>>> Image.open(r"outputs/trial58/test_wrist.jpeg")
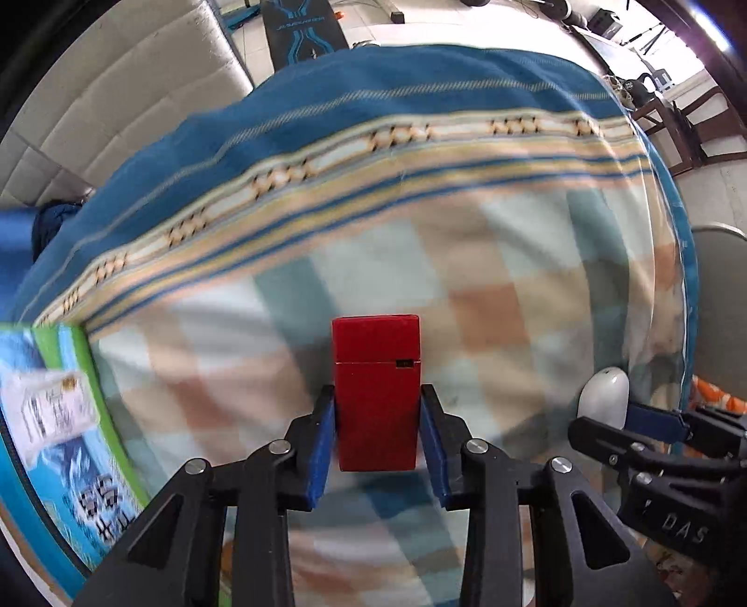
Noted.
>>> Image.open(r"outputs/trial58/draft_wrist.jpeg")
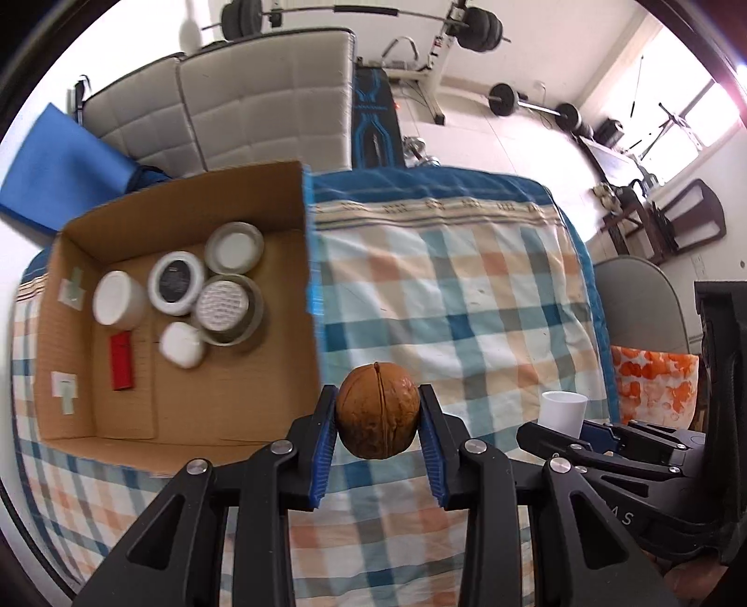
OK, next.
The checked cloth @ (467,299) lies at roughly 12 inches from the camera.
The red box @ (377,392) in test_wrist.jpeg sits 4 inches from the camera.
